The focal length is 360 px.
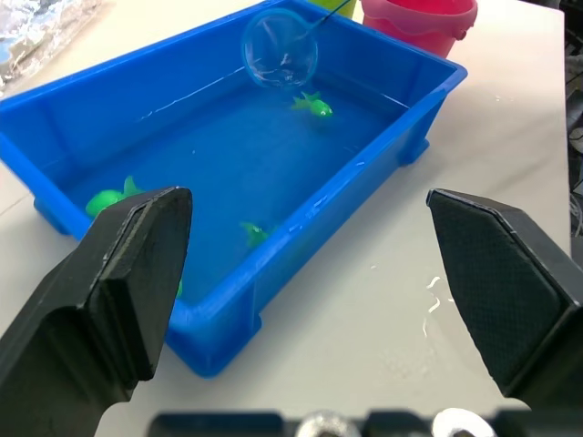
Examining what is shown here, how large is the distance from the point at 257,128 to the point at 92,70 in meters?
0.13

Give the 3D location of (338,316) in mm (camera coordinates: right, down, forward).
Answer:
(29, 62, 222)

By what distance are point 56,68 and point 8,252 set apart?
238 millimetres

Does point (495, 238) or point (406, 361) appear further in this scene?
point (406, 361)

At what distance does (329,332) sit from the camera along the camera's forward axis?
0.21m

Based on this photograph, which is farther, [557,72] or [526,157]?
[557,72]

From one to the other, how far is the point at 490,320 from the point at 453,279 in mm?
17

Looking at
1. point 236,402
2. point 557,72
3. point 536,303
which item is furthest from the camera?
point 557,72

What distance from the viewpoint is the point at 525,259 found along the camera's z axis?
6.3 centimetres

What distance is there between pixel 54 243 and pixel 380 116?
281 mm

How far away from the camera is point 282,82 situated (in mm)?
346

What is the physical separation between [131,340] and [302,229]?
114 millimetres

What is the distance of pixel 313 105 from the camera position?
1.087ft

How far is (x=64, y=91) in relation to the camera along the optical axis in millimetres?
222

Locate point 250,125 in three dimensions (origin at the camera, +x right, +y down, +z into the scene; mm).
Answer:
(-35, -81, 314)

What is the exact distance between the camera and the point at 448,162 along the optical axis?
0.32 metres

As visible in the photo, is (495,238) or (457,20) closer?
(495,238)

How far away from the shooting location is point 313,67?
1.124ft

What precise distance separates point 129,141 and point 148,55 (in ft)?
0.22

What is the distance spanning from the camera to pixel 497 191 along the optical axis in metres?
0.31

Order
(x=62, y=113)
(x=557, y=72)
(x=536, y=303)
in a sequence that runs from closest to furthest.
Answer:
1. (x=536, y=303)
2. (x=62, y=113)
3. (x=557, y=72)

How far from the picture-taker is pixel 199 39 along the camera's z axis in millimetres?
280

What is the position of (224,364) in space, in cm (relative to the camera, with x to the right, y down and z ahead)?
(-3.6, 8.0, 19.2)
